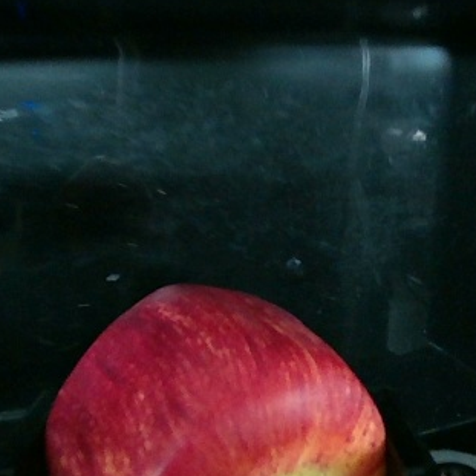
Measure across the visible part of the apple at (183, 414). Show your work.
Physical span ≈ 7.4 cm
Opposite edges: (49, 414), (380, 414)
Span in the image = 380 - 49 = 331 px
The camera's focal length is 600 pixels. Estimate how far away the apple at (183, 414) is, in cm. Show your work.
Distance from the camera = focal length · physical span / span in the image = 600 · 7.4 / 331 = 13.4 cm
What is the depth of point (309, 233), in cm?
29.3
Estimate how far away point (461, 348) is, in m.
0.338
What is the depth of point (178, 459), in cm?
11.7
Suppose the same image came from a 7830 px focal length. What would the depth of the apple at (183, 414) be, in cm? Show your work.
Distance from the camera = focal length · physical span / span in the image = 7830 · 7.4 / 331 = 175.1 cm
